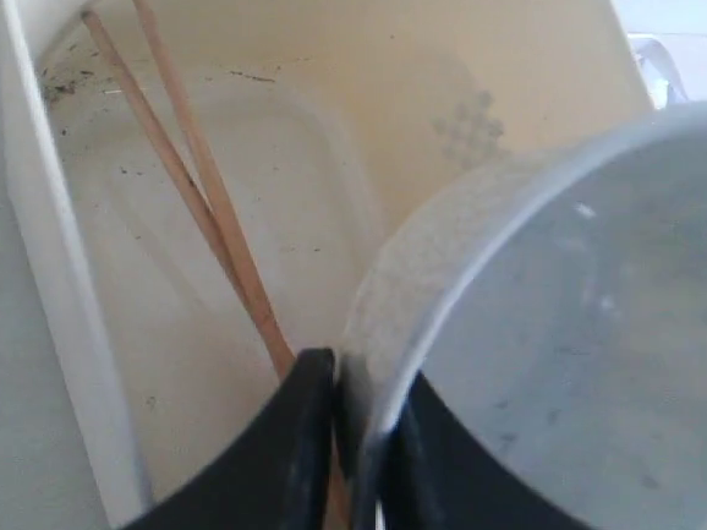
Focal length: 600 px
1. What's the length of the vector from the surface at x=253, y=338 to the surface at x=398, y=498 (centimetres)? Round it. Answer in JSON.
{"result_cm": 18}
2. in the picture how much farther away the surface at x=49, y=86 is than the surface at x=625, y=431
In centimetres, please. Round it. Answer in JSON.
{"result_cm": 6}
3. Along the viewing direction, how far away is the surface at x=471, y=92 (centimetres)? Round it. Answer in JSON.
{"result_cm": 25}
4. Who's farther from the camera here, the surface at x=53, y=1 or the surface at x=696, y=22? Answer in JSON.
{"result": "surface at x=696, y=22"}
